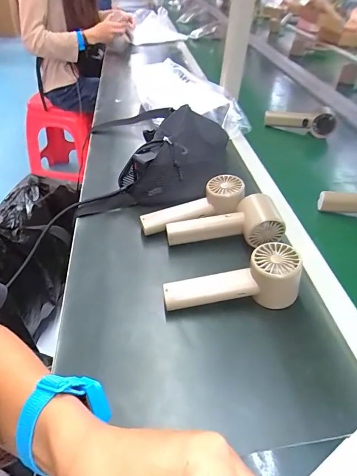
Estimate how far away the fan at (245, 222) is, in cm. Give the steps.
Endpoints: (168, 245), (278, 213)
Actual span ≈ 15.7 cm
Apparent span = √((278 − 168)² + (245 − 213)²) = 115 px
Focal length ≈ 330 px
Depth = focal length × actual span ÷ apparent span = 330 × 15.7 ÷ 115 = 45.1 cm
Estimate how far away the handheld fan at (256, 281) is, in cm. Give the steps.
Endpoints: (163, 284), (299, 283)
Actual span ≈ 16.1 cm
Apparent span = √((299 − 163)² + (284 − 283)²) = 136 px
Depth = focal length × actual span ÷ apparent span = 330 × 16.1 ÷ 136 = 39.1 cm
